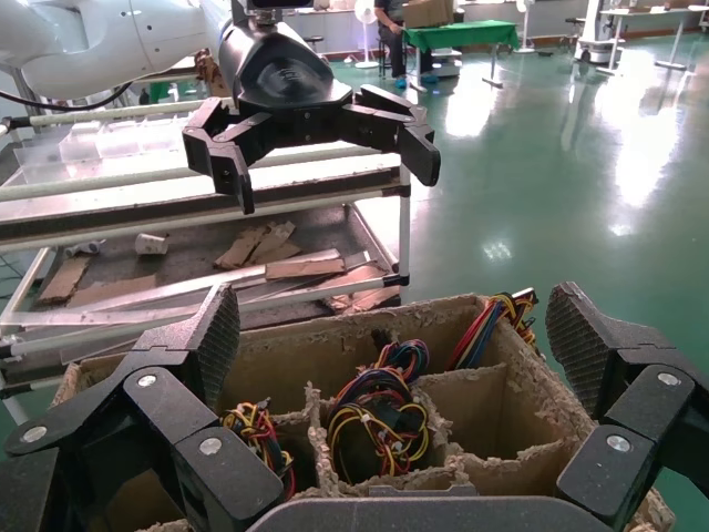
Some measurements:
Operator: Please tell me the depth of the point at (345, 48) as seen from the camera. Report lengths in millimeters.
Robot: 5856 mm
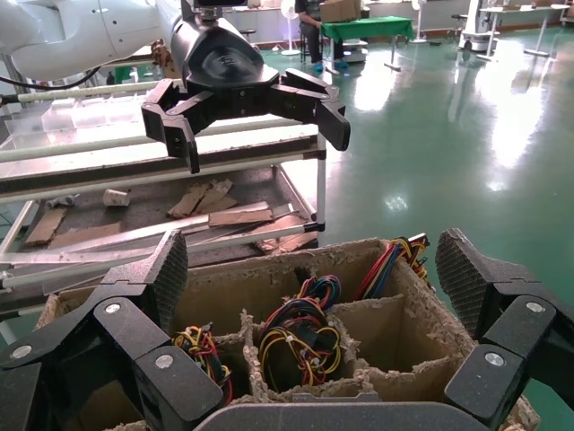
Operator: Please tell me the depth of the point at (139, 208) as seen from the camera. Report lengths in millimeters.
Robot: 1542 mm
